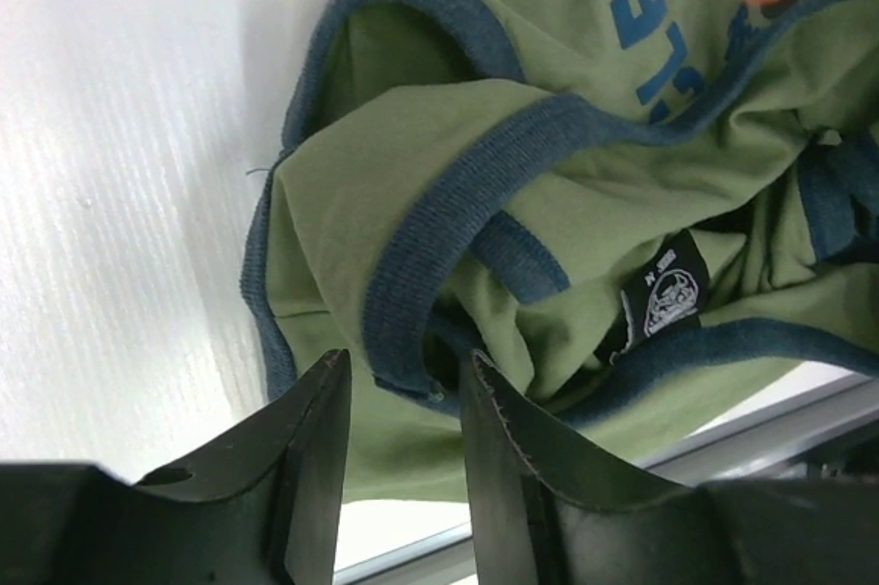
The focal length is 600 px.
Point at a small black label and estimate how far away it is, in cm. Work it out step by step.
Pixel: (663, 299)
Edge pixels: (609, 361), (703, 260)
Span in pixels = √((703 − 609)² + (361 − 260)²) = 138 px
Actual span ≈ 4.6 cm
Depth = focal length × actual span ÷ span in pixels = 600 × 4.6 ÷ 138 = 20.0 cm
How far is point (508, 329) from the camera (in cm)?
17.7
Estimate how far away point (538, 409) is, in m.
0.10
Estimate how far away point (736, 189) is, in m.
0.20
